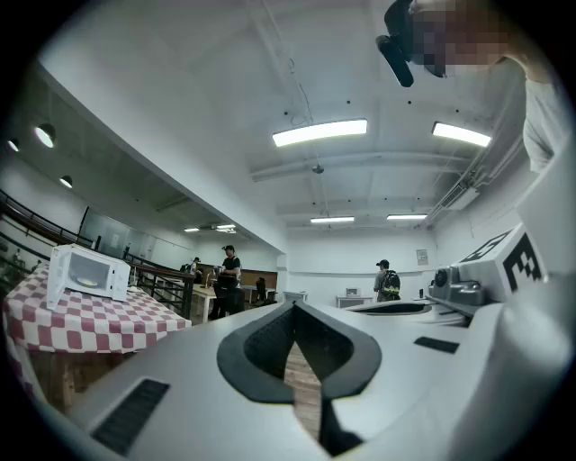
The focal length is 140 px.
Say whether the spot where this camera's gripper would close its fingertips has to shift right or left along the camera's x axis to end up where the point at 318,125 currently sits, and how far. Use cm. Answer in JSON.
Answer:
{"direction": "right", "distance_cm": 32.4}

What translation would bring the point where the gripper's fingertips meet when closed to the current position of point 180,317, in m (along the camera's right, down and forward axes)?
(-0.716, 0.487, 0.550)

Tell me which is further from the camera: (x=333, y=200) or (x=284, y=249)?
(x=284, y=249)

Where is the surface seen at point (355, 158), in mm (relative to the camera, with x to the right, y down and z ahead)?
(1283, -1499, 2325)

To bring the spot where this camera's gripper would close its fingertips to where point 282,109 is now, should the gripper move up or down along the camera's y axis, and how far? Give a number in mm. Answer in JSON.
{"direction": "up", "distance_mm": 2110}

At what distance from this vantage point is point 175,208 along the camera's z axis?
14.508ft

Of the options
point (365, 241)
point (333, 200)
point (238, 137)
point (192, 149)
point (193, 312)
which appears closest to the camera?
point (192, 149)

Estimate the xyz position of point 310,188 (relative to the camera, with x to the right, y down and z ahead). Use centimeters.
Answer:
(55.4, -118.8, 342.6)

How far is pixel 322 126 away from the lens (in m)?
1.326

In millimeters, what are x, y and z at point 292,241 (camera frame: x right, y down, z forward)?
(90, 292, 5154)

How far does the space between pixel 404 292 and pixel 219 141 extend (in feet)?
20.946

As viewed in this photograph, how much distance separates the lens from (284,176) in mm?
2867

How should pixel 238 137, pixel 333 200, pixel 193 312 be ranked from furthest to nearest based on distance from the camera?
pixel 333 200 > pixel 193 312 > pixel 238 137

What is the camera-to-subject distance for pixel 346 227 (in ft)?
14.797

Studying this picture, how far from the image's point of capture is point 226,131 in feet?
7.042

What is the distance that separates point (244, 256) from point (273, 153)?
4.167 meters

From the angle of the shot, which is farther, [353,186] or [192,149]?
[353,186]

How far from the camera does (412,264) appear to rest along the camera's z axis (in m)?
3.631

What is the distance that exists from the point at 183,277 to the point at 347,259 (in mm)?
4470

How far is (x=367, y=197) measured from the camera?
338.4cm

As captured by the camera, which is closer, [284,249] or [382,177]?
[382,177]

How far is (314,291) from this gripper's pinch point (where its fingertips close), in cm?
479.9

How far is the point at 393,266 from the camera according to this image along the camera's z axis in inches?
150.97

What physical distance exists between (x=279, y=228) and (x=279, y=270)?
1.609 m

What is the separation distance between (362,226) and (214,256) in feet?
19.371

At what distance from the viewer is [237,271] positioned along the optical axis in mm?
2639

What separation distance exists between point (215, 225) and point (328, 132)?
4.833 meters
